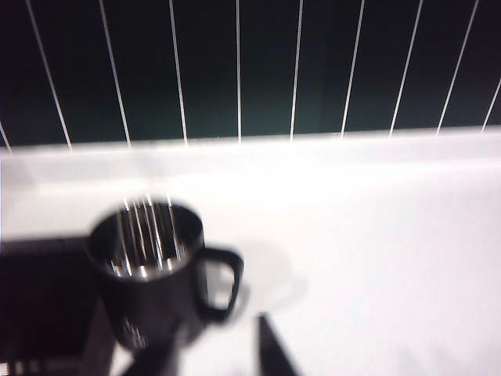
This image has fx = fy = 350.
Operator: What is the longest dimension of the mug? In cm, please. No need to be exact. Leave out the unit.
Robot: 13
Operator: How much distance separates the camera from the mug? In cm, please. No need to be exact. Leave out the unit.
Robot: 31
Operator: From this photo, how wide is the mug? In cm, please. No need to be exact. Leave out the unit.
Robot: 9
